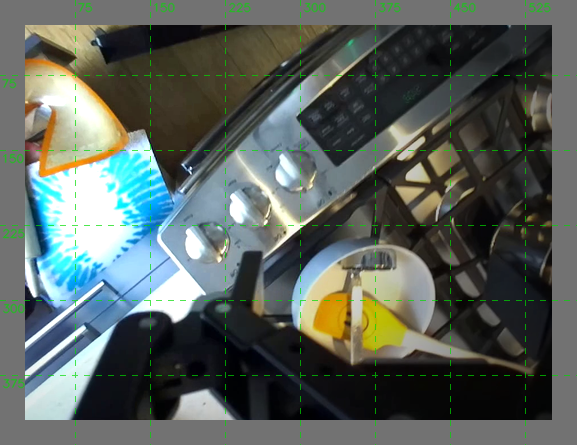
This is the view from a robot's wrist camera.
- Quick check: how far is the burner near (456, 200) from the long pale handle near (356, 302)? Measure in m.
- 0.221 metres.
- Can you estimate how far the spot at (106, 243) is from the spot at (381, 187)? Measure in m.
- 0.819 metres.
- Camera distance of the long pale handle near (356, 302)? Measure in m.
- 0.512 metres.
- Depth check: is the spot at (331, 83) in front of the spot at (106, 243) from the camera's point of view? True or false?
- True.
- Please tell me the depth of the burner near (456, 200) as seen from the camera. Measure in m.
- 0.594 metres.
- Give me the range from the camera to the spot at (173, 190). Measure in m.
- 1.109 metres.
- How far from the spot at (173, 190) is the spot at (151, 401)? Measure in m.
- 1.066 metres.
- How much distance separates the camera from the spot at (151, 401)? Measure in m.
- 0.086 metres.
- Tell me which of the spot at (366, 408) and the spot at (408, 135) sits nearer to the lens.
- The spot at (366, 408).
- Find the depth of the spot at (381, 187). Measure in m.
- 0.520 metres.
